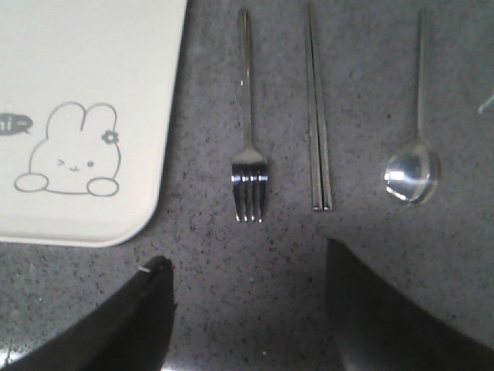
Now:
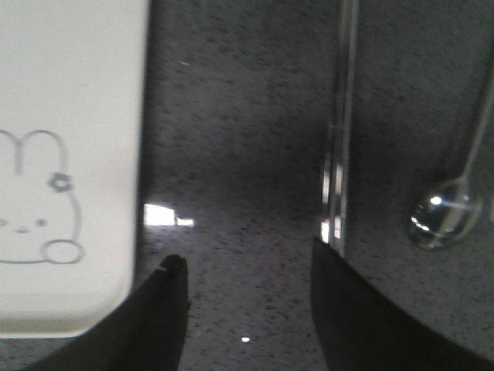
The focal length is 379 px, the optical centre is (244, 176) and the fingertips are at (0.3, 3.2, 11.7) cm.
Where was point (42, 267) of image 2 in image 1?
[84, 198]
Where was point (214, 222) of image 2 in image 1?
[223, 173]
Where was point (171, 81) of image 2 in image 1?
[195, 80]
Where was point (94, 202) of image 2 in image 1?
[132, 152]
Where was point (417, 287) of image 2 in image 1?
[404, 239]
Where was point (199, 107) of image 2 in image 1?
[214, 96]
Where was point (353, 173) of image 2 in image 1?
[332, 143]
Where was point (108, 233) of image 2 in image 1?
[140, 174]
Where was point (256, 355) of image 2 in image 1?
[261, 297]
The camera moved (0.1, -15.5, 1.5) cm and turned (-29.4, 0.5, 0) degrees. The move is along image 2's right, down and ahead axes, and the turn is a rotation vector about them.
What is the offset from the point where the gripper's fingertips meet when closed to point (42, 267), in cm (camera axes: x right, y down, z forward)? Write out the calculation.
In image 1: (84, 198)
Lens distortion: small
Without the rotation = (84, 198) rotated by (29.4, -0.5, 0) degrees = (62, -10)
Disparity in y = -10 - 267 = -277 px
Pixels from centre = -10 - 176 = -186 px
Depth = (focal length * move down - pixels from centre * move ahead) / disparity = (379 * (-15.5) - (-186) * 1.5) / (-277) = (-5874.5 - (-279)) / (-277) = -5595.5 / (-277) = 20.2 cm
Right of the camera = (x - centre x) * depth / focal length = (42 - 244) * 20.2 / 379 = -10.8 cm
Down from the camera = (y - centre y) * depth / focal length = (267 - 176) * 20.2 / 379 = 4.9 cm
From the fingertips = (right, down, depth) - fingertips = (-10.8, 4.9, 20.2) - (0.3, 3.2, 11.7) = (-11.1, 1.7, 8.5) cm
Between the fingers? no
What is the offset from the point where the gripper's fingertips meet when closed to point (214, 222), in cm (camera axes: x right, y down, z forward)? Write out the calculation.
In image 1: (223, 173)
Lens distortion: small
Without the rotation = (223, 173) rotated by (29.4, -0.5, 0) degrees = (216, -42)
Disparity in y = -42 - 222 = -264 px
Pixels from centre = -42 - 176 = -218 px
Depth = (focal length * move down - pixels from centre * move ahead) / disparity = (379 * (-15.5) - (-218) * 1.5) / (-264) = (-5874.5 - (-327)) / (-264) = -5547.5 / (-264) = 21.0 cm
Right of the camera = (x - centre x) * depth / focal length = (214 - 244) * 21.0 / 379 = -1.7 cm
Down from the camera = (y - centre y) * depth / focal length = (222 - 176) * 21.0 / 379 = 2.5 cm
From the fingertips = (right, down, depth) - fingertips = (-1.7, 2.5, 21.0) - (0.3, 3.2, 11.7) = (-2.0, -0.7, 9.3) cm
Between the fingers? no
